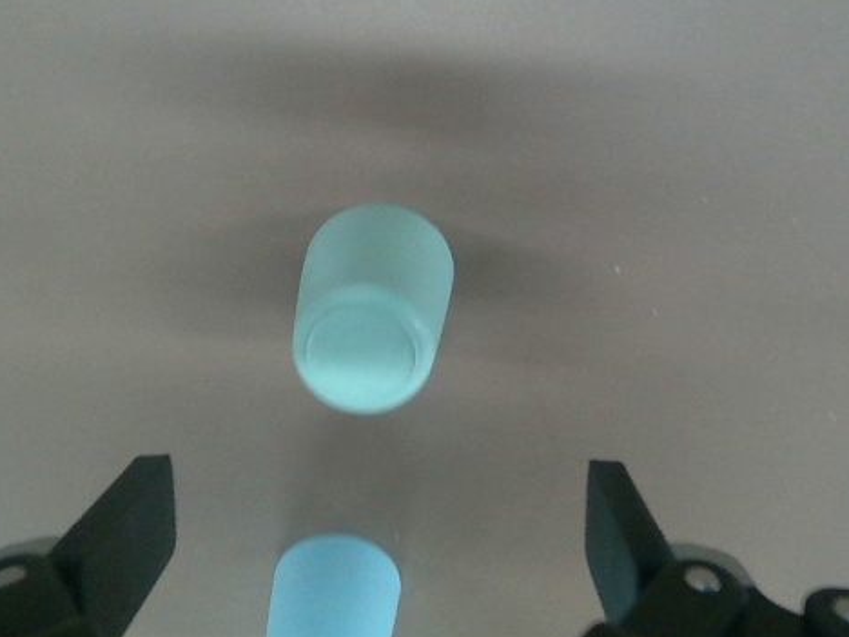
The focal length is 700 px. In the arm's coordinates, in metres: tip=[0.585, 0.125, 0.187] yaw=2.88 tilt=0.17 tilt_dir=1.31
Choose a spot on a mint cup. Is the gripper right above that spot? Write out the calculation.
Mint cup: pixel (372, 309)
Where the gripper would land: (403, 292)
Gap right in the picture ≈ -0.011 m
Gap up in the picture ≈ -0.004 m
Picture right, in the arm's axes = (cos(yaw), sin(yaw)) = (cos(2.88), sin(2.88)) = (-0.966, 0.259)
Picture up, in the arm's axes = (-sin(yaw), cos(yaw)) = (-0.259, -0.966)
Move = gap right × picture right + gap up × picture up = -0.011 × (-0.966, 0.259) + (-0.004) × (-0.259, -0.966) = (0.012, 0.001) m
New position = tip + move = (0.585, 0.125) + (0.012, 0.001) = (0.597, 0.126) m
Distance to move = √(0.012² + 0.001²) = 0.012 m
Lined up (within 0.02 m)? 0.012 < 0.02, so yes
